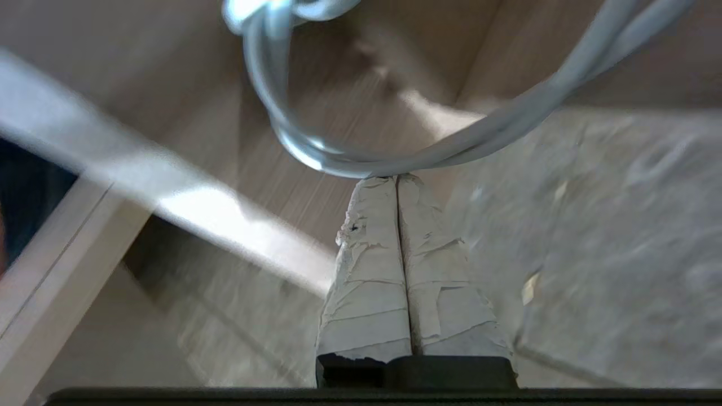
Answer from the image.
Q1. Check whether the distance from the camera to the spot at <630, 329> is below 10 centimeters.
A1. Nope

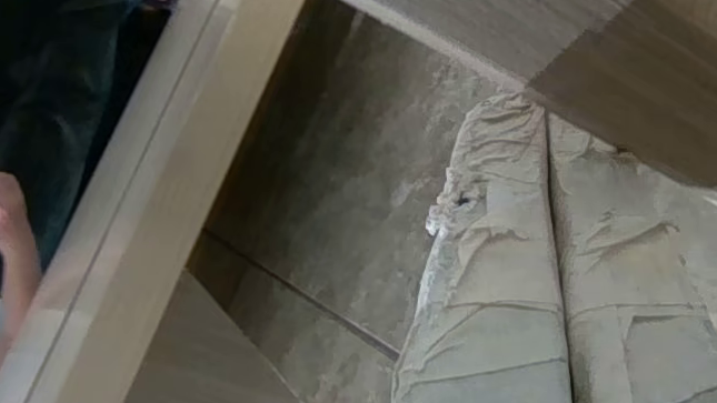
Q2. Check whether the distance from the camera to the spot at <3, 173> is below 300 centimeters.
A2. Yep

